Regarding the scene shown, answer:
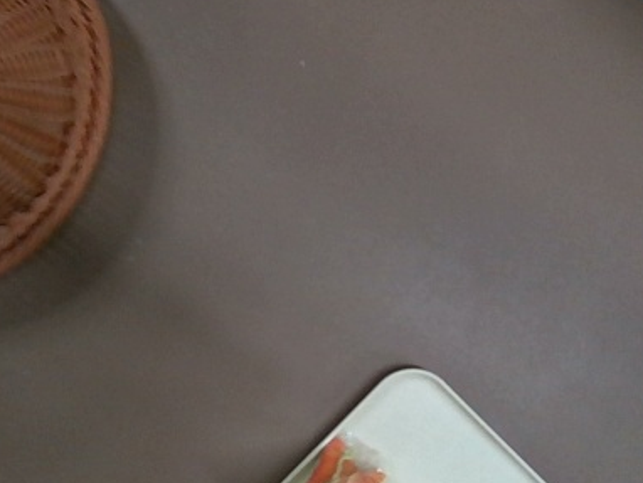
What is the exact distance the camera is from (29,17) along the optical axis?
47.4 cm

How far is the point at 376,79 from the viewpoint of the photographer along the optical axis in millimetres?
498

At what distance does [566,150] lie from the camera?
50.0 cm

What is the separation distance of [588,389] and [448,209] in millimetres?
178

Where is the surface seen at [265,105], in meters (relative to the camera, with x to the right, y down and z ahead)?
(-0.042, -0.102, 0.495)

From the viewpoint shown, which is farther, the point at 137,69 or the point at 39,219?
the point at 137,69

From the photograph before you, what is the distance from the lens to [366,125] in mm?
497

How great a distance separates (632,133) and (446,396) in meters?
0.251

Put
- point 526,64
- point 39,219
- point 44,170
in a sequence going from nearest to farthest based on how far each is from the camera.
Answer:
point 39,219, point 44,170, point 526,64

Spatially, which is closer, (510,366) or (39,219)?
(39,219)

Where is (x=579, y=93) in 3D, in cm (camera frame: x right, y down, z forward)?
(20.1, -11.5, 50.2)

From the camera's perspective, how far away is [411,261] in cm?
49.4

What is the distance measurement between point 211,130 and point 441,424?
28.2 centimetres

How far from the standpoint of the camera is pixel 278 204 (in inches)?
19.40

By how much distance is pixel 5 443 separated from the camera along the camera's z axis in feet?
1.578

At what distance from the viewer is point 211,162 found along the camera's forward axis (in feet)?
1.613

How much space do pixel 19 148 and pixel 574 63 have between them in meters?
0.418

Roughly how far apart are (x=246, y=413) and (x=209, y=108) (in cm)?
22.9

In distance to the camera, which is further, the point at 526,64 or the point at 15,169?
the point at 526,64

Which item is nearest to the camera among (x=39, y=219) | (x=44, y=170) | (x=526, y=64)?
(x=39, y=219)

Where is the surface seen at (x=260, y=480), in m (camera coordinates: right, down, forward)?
(-0.046, 0.180, 0.487)

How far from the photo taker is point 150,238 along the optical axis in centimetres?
48.9

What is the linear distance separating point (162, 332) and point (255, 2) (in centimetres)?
25.6
